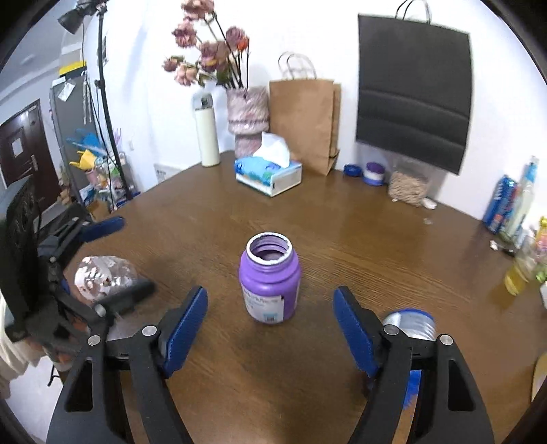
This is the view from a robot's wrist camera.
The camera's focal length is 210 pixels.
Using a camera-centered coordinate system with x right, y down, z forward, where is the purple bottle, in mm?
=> 0, 35, 180
